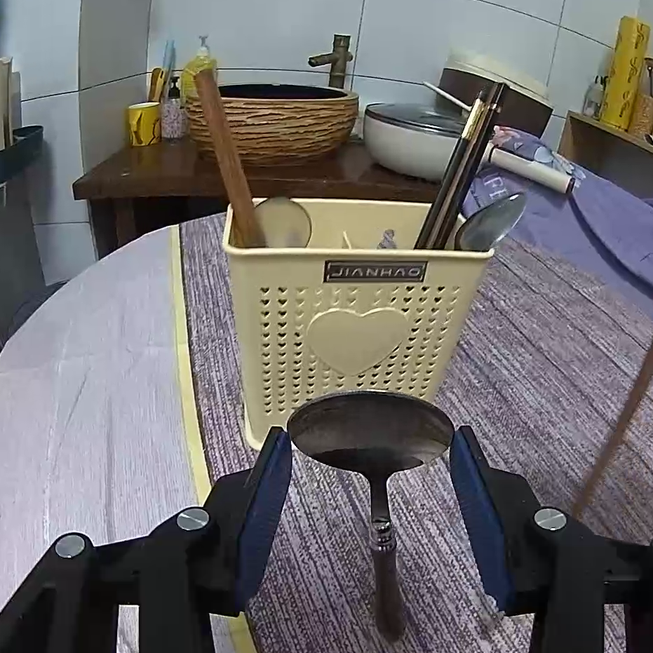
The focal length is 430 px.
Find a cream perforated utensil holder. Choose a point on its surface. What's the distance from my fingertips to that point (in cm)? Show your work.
Where the fingertips would meet: at (369, 439), depth ≈ 13.1 cm
Cream perforated utensil holder: at (340, 313), depth ≈ 23.0 cm
Forward = object depth - fingertip depth = 23.0 - 13.1 = 9.9 cm
Right of the fingertips ≈ -1.5 cm
Down from the fingertips ≈ -4.2 cm
Total distance = sqrt(forward^2 + right^2 + down^2) = sqrt(9.9^2 + (-1.5)^2 + (-4.2)^2) = 10.9 cm
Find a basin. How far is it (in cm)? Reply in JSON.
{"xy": [278, 123], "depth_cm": 73.8}
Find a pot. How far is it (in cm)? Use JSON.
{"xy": [410, 139], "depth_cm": 78.3}
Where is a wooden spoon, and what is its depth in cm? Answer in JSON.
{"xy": [247, 234], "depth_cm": 24.2}
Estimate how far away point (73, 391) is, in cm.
29.5
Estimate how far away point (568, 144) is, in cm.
123.6
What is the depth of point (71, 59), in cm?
58.9
